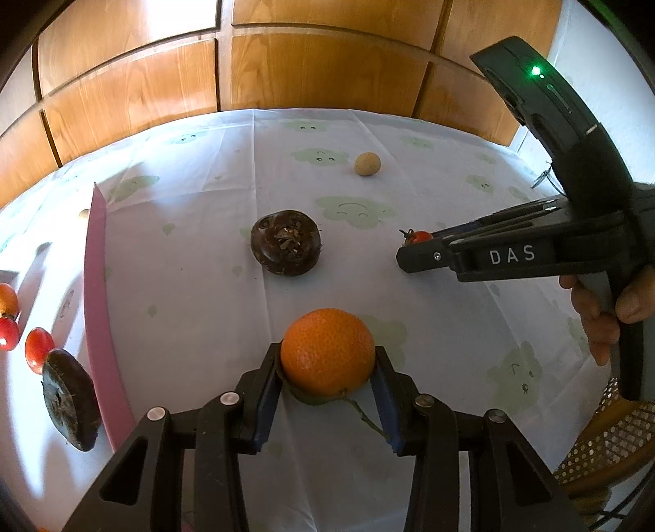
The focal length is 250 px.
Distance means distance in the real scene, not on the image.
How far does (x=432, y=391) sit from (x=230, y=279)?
0.135 m

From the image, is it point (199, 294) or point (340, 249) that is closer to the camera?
point (199, 294)

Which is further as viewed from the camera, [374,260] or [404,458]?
[374,260]

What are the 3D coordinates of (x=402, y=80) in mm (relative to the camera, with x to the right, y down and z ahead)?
(146, -391, 343)

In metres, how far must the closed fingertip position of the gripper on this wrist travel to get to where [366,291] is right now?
0.048

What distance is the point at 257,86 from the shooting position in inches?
12.21

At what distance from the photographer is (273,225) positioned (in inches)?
5.82

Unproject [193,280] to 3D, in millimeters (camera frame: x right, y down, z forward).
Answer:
(-81, -3, 140)

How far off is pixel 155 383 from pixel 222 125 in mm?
332

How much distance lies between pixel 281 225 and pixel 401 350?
102mm

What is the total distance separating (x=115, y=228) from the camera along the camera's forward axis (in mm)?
153

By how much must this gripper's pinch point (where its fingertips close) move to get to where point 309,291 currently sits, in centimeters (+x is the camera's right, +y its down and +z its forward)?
(-0.9, -3.1, 1.9)

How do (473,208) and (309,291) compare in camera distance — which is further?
(473,208)

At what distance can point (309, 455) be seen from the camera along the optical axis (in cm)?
9.6

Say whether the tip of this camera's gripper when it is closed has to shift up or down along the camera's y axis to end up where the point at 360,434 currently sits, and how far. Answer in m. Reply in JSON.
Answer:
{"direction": "down", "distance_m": 0.037}

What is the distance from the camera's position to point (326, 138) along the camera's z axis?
28.1 centimetres

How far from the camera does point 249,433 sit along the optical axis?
64mm

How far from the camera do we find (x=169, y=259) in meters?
0.146

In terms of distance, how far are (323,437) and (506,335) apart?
14.7cm

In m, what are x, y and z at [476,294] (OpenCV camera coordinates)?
(0.116, 0.006, 0.169)

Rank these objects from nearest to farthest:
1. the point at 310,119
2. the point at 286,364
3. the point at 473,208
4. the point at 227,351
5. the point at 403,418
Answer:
the point at 403,418, the point at 286,364, the point at 227,351, the point at 473,208, the point at 310,119

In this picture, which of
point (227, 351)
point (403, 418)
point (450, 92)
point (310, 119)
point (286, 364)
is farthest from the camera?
point (450, 92)

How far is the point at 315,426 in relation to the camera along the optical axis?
0.346ft

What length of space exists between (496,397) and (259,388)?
143mm

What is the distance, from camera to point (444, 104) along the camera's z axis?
0.393 metres

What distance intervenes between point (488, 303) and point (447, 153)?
29.4 centimetres

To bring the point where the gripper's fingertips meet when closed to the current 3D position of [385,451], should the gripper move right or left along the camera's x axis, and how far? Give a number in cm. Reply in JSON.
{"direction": "right", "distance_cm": 3.0}
